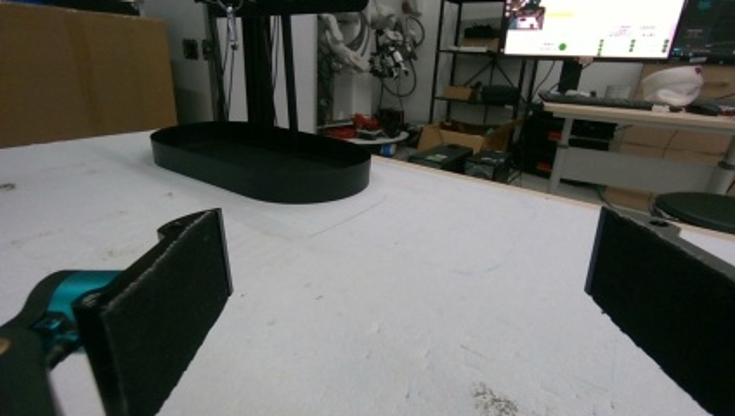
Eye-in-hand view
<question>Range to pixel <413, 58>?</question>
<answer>about 320.9 centimetres</answer>
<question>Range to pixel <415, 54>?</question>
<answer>about 321.6 centimetres</answer>
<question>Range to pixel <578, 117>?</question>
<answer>about 123.1 centimetres</answer>
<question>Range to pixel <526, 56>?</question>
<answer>about 152.3 centimetres</answer>
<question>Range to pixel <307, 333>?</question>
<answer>about 19.1 centimetres</answer>
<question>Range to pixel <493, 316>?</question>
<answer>about 20.9 centimetres</answer>
